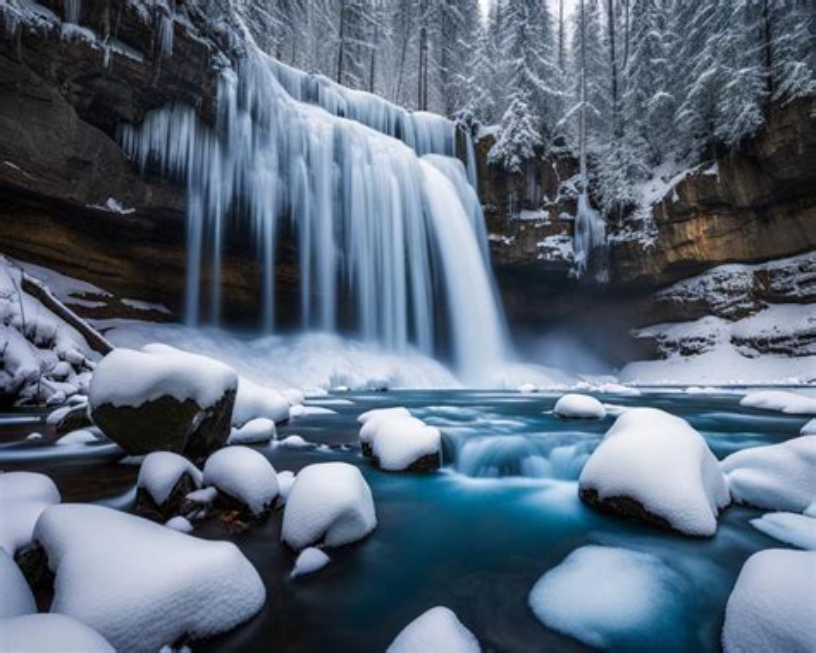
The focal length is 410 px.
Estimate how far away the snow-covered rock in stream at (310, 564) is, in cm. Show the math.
Edges: (290, 572), (330, 558)
Real size ≈ 22.8 cm
Size in the image = √((330 - 290)² + (572 - 558)²) = 42 px
Distance = focal length · real size / size in the image = 410 · 22.8 / 42 = 222.6 cm
